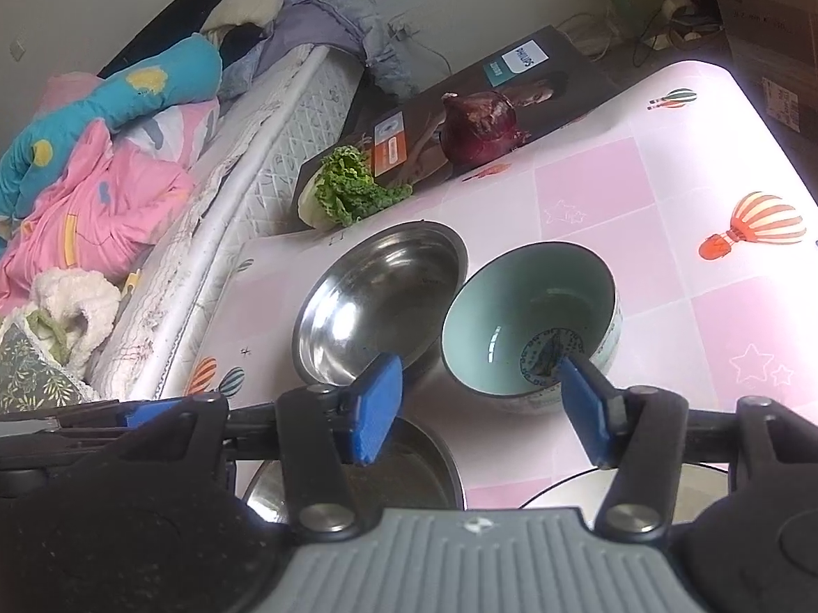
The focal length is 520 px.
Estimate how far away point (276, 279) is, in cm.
61.1
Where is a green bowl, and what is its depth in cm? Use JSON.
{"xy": [543, 304], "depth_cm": 34.5}
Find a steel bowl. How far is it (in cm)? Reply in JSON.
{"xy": [384, 297], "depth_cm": 46.4}
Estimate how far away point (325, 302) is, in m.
0.457
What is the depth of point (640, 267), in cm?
36.7
